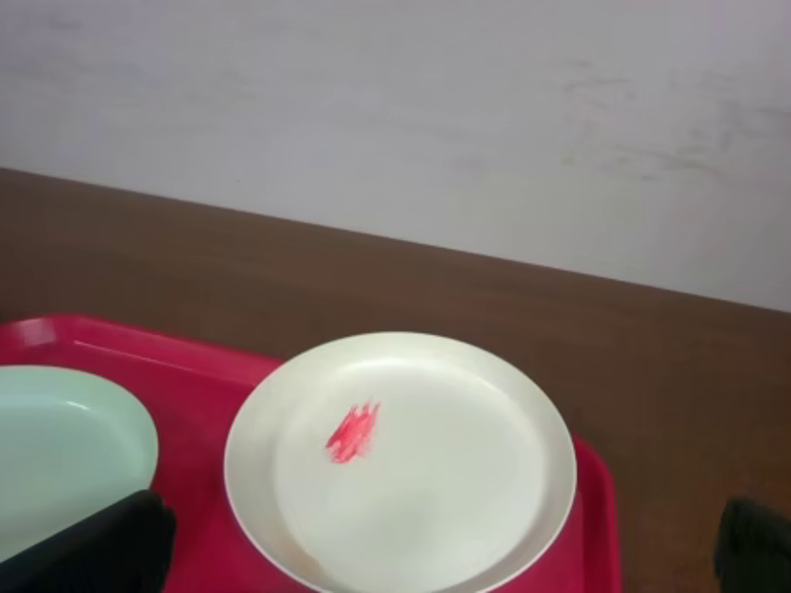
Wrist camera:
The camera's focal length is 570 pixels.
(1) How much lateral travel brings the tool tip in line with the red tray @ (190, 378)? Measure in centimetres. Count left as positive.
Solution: 17.0
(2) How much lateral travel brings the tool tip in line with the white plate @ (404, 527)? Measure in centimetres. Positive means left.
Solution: 2.0
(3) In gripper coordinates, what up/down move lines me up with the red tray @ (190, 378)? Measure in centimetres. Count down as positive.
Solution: 12.7
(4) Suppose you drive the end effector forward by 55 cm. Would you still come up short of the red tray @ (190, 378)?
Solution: no
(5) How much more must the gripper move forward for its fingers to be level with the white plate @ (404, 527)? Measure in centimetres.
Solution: 14.8
